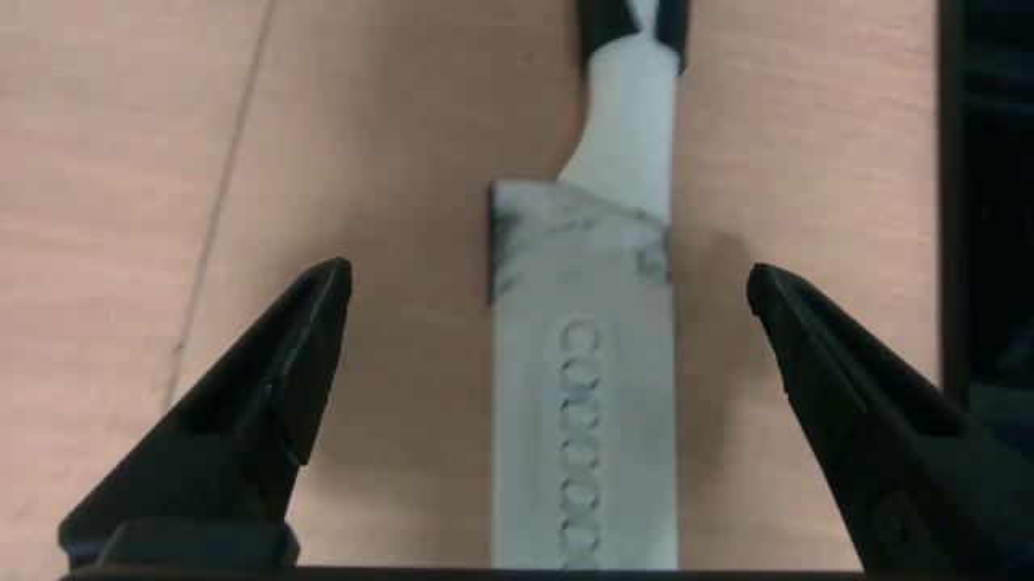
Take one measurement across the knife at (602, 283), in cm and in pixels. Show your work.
Real span ≈ 4.4 cm
Opposite edges: (493, 281), (669, 285)
Span in the image = √((669 - 493)² + (285 - 281)²) = 176 px
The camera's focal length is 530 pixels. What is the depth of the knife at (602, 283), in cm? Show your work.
Distance from the camera = focal length × real span / span in the image = 530 × 4.4 / 176 = 13.2 cm
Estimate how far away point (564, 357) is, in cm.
12.8
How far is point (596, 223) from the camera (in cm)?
13.5
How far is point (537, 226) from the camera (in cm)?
13.4
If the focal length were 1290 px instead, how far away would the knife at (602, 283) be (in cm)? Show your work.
Distance from the camera = focal length × real span / span in the image = 1290 × 4.4 / 176 = 32.3 cm
